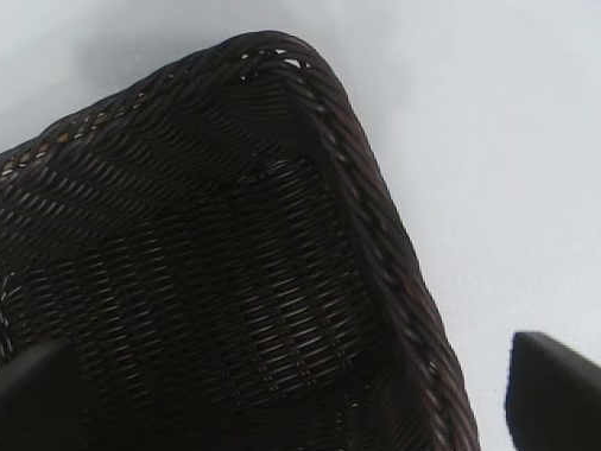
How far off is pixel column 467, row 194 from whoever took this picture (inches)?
The depth is 11.9 in.

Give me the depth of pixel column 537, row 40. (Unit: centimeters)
29.8 cm from the camera.

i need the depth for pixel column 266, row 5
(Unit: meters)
Roughly 0.322 m.

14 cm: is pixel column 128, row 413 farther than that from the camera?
Yes

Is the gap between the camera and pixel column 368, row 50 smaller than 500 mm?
Yes

